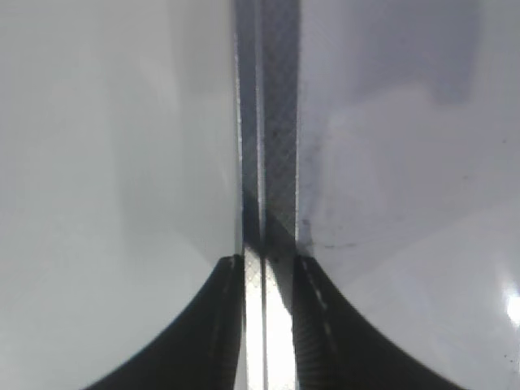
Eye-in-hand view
Compared with the fingertips, the frame rail at pixel (262, 162) sits off to the side by 0.2 cm to the left.
In the gripper's frame, the frame rail at pixel (262, 162) sits relative to its pointing line, up or down, at 3.8 cm up.
